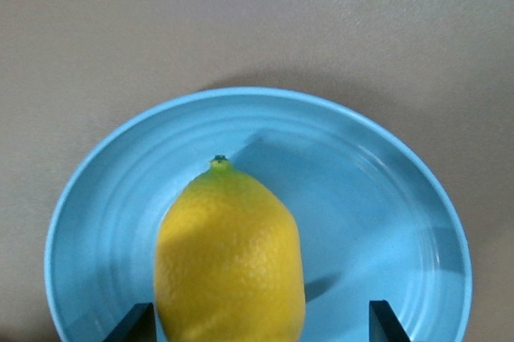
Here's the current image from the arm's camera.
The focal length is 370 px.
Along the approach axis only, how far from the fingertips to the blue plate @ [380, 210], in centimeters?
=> 1.2 centimeters
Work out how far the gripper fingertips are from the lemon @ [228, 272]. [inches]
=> 1.9 inches
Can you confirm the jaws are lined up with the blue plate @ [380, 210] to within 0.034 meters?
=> no
